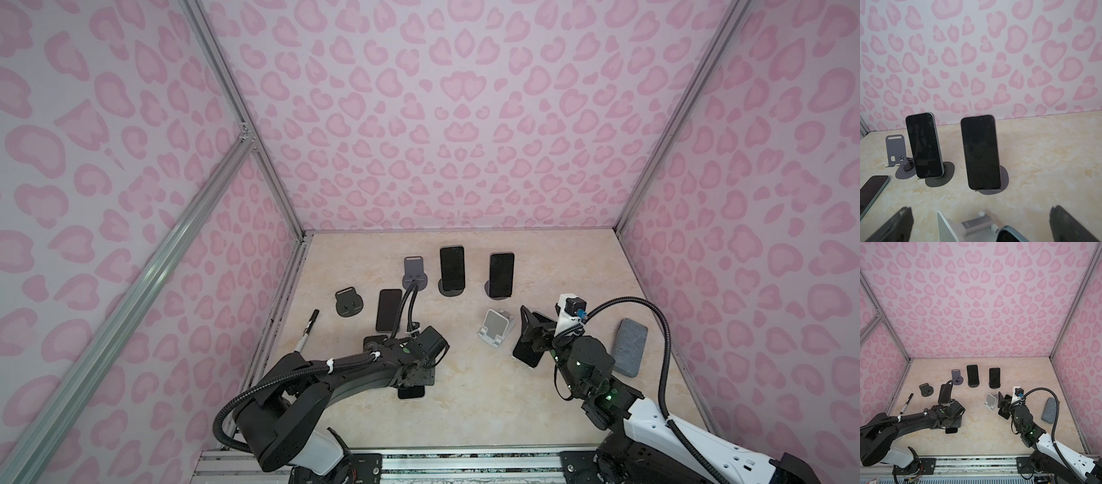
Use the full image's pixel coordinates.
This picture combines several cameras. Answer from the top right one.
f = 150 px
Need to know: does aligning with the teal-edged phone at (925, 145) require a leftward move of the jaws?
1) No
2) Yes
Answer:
2)
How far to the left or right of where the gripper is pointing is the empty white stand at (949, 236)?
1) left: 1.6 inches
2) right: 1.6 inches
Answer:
1)
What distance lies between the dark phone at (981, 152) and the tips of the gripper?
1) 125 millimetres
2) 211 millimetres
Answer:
2)
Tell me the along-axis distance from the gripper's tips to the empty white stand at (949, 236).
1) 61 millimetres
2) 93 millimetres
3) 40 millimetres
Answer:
1)
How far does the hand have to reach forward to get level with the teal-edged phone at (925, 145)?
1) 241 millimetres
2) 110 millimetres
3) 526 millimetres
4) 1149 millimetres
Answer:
1)
